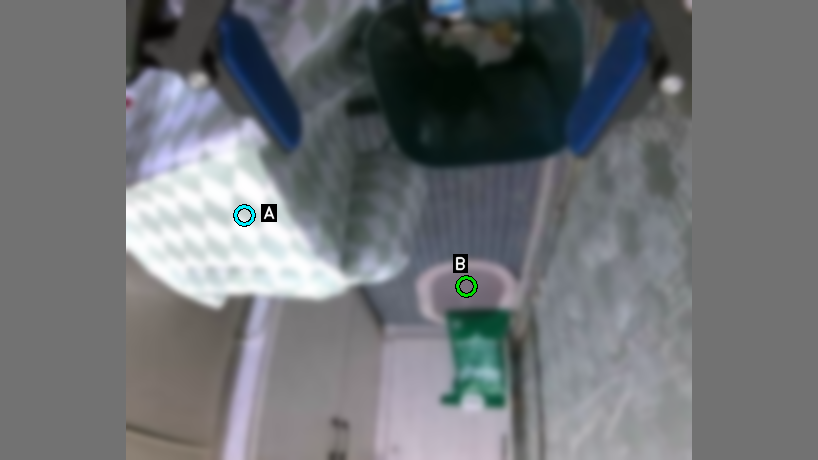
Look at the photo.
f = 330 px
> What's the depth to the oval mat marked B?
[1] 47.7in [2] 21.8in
[1]
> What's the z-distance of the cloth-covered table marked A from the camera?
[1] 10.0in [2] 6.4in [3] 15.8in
[1]
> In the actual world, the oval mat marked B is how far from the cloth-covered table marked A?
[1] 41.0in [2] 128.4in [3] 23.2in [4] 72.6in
[1]
